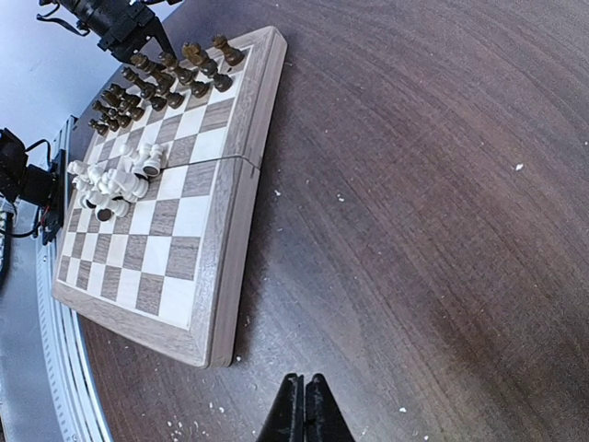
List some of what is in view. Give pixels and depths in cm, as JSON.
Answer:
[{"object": "board", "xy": [175, 262], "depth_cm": 20.6}]

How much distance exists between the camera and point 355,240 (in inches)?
7.21

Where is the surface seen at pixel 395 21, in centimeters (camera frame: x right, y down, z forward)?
(8.2, -16.9, 22.3)

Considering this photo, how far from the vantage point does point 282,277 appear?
19.7cm

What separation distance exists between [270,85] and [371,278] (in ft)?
0.561

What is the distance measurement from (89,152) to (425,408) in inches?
17.61

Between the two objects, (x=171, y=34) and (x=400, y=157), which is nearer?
(x=400, y=157)

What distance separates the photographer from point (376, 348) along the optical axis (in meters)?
0.158

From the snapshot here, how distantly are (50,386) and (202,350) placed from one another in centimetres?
34.0

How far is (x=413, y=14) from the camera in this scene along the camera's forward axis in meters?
0.217

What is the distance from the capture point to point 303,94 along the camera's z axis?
23.8 centimetres

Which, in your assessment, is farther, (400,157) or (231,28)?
(231,28)

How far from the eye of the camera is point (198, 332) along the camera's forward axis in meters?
0.179

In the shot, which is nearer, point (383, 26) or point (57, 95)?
point (383, 26)

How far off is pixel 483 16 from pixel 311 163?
7.59 inches

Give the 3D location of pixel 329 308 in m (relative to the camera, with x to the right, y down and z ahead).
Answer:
(0.017, 0.053, 0.177)

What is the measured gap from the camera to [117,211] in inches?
9.85

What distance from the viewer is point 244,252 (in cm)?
20.8
